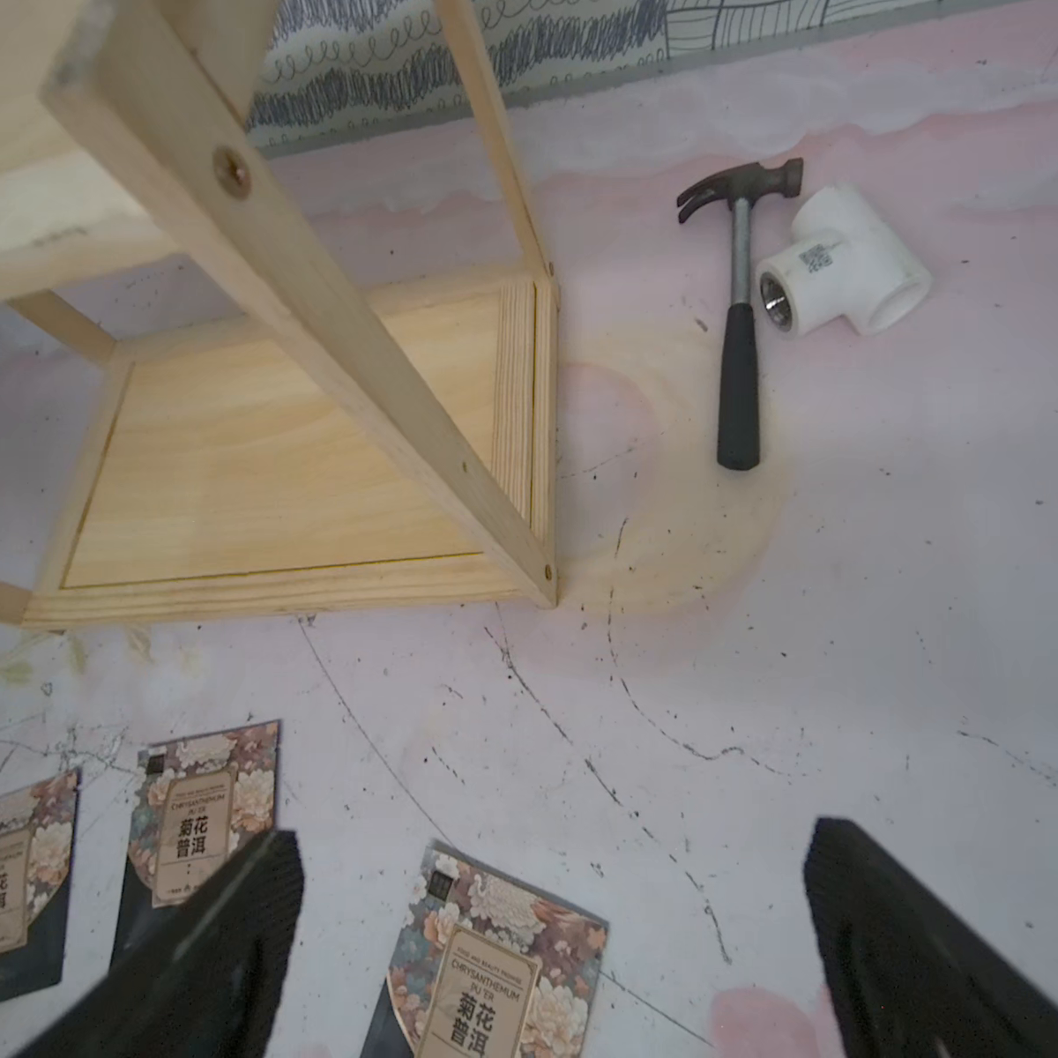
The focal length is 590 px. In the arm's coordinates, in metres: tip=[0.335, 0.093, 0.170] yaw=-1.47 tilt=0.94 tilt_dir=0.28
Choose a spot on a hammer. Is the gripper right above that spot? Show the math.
Hammer: at (741, 185)
Where the gripper would land: (643, 839)
Offset right in the picture ≈ 0.072 m
Offset up in the picture ≈ 0.292 m
Picture right, in the arm's axes = (cos(yaw), sin(yaw)) = (cos(-1.47), sin(-1.47)) = (0.101, -0.995)
Picture up, in the arm's axes = (-sin(yaw), cos(yaw)) = (0.995, 0.101)
Move = offset right * picture right + offset up * picture up = 0.072 * (0.101, -0.995) + 0.292 * (0.995, 0.101) = (0.298, -0.042) m
Goal = tip + move = (0.335, 0.093) + (0.298, -0.042) = (0.633, 0.051) m
Distance to move = sqrt(0.298^2 + (-0.042)^2) = 0.301 m
Lined up (within 0.02 m)? 0.301 >= 0.02, so no
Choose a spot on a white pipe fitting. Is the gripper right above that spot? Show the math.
White pipe fitting: at (846, 270)
Where the gripper would land: (643, 839)
Offset right in the picture ≈ 0.105 m
Offset up in the picture ≈ 0.209 m
Picture right, in the arm's axes = (cos(yaw), sin(yaw)) = (cos(-1.47), sin(-1.47)) = (0.101, -0.995)
Picture up, in the arm's axes = (-sin(yaw), cos(yaw)) = (0.995, 0.101)
Move = offset right * picture right + offset up * picture up = 0.105 * (0.101, -0.995) + 0.209 * (0.995, 0.101) = (0.219, -0.083) m
Goal = tip + move = (0.335, 0.093) + (0.219, -0.083) = (0.554, 0.010) m
Distance to move = sqrt(0.219^2 + (-0.083)^2) = 0.234 m
Lined up (within 0.02 m)? 0.234 >= 0.02, so no
